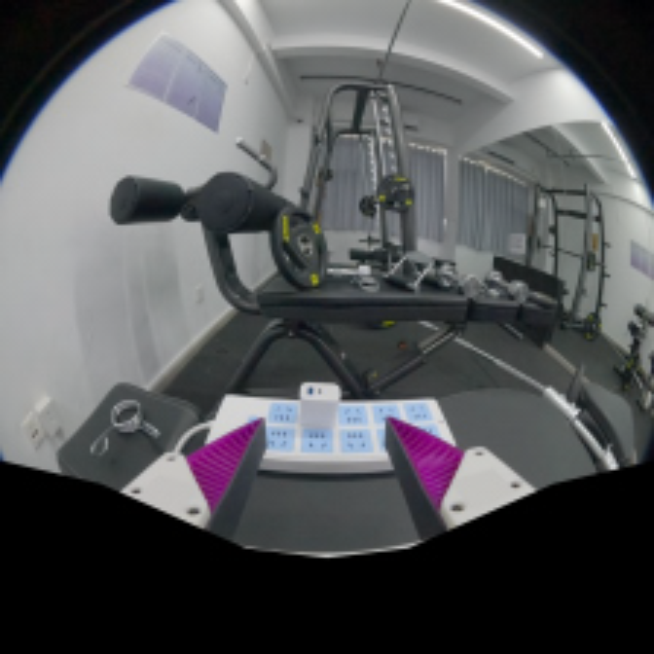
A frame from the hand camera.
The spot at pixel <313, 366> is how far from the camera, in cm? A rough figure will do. I'd say 147 centimetres.
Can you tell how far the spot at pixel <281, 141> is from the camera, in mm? It's 2836 millimetres away.
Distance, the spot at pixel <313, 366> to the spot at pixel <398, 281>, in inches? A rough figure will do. Estimated: 32 inches.
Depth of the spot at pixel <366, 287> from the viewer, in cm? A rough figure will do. About 74 centimetres from the camera.
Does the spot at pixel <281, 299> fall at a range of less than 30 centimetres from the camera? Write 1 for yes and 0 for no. 0
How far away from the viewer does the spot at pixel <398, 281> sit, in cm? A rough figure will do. 82 centimetres from the camera.
